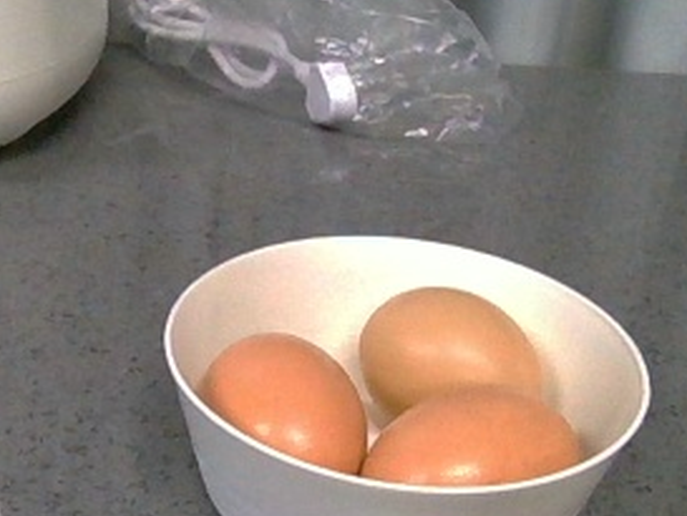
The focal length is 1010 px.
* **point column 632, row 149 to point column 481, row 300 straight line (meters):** 0.289
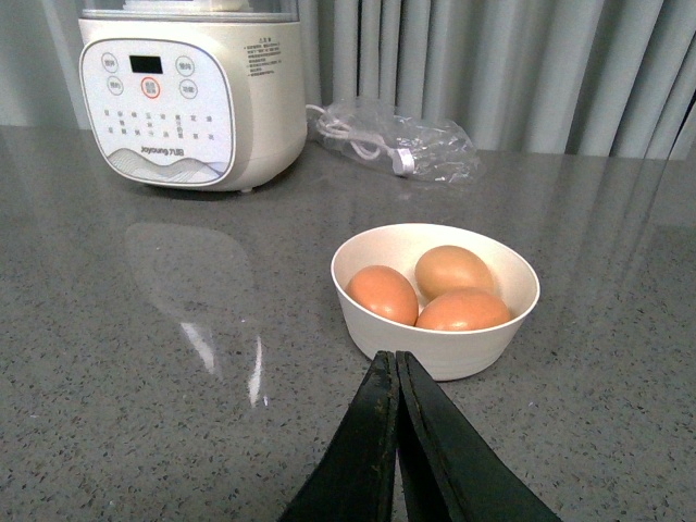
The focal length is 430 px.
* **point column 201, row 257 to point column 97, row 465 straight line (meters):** 0.187
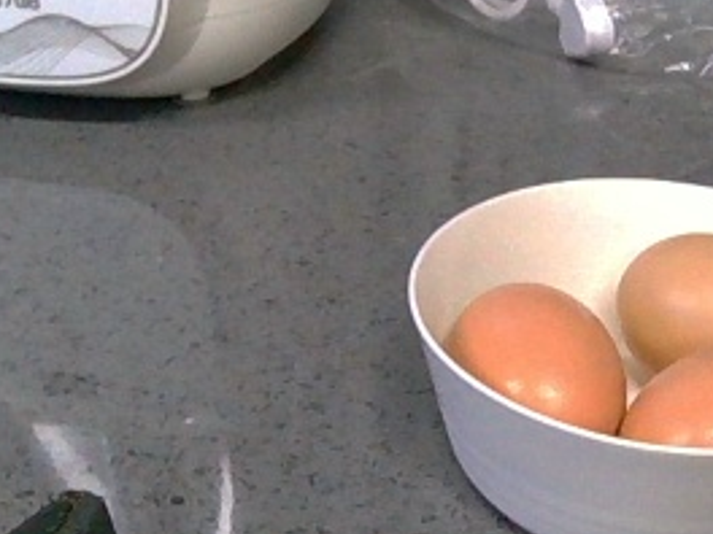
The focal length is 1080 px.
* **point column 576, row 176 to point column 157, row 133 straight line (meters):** 0.172
